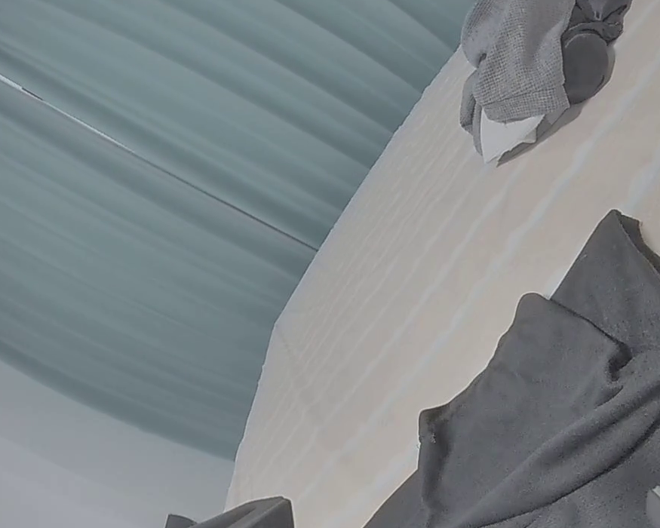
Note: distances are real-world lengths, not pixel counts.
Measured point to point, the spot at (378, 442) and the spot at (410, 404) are 5.8 cm apart.
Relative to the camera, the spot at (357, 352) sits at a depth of 52.2 cm.
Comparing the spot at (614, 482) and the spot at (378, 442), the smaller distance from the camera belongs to the spot at (614, 482).
